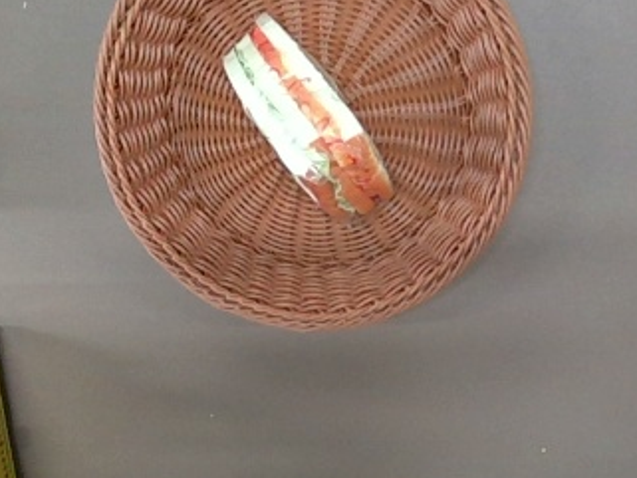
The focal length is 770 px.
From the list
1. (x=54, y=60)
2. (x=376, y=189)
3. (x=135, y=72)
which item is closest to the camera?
(x=376, y=189)

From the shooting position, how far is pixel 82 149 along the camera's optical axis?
1.992 feet

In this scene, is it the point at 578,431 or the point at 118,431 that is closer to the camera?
the point at 578,431

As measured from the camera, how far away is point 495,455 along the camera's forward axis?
616 millimetres

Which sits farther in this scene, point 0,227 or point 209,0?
point 0,227

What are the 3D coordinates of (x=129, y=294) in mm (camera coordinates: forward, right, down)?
(627, -150, 45)

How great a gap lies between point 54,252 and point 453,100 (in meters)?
0.33

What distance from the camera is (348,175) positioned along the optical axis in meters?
0.46

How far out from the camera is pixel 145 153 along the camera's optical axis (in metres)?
0.56

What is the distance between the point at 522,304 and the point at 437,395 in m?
0.10

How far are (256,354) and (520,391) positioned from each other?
0.705ft

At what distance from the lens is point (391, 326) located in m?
0.60

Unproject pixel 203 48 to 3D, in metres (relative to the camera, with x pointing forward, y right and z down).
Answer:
(0.565, -0.081, -0.135)

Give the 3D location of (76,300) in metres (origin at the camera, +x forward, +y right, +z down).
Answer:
(0.634, -0.195, 0.050)

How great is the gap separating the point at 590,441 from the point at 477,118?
0.917 feet

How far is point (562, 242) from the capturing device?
22.57 inches

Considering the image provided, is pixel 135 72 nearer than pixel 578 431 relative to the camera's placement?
Yes

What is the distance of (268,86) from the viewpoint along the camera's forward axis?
0.50m

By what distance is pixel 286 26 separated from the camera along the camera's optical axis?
55.5 centimetres

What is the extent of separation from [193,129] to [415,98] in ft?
0.54

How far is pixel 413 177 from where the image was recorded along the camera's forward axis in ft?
1.85

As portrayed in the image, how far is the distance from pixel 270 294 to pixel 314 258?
0.150 feet

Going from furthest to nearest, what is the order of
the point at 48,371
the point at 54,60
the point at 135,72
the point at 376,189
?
the point at 48,371 → the point at 54,60 → the point at 135,72 → the point at 376,189
